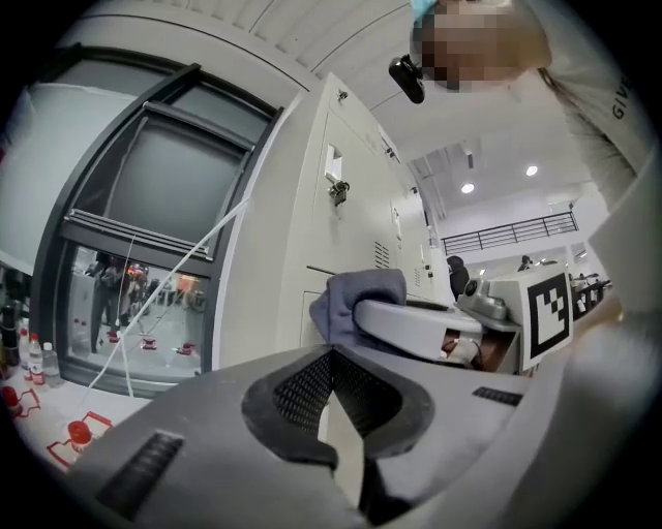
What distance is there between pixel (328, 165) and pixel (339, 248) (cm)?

About 16.0 cm apart.

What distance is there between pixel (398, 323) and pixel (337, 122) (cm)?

About 47.9 cm apart.

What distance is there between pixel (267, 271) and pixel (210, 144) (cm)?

About 120.0 cm apart.

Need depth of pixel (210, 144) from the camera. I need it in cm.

Depth: 72.5 cm.

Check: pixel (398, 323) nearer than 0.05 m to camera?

no

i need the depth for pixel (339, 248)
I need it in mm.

Looks like 248 mm.

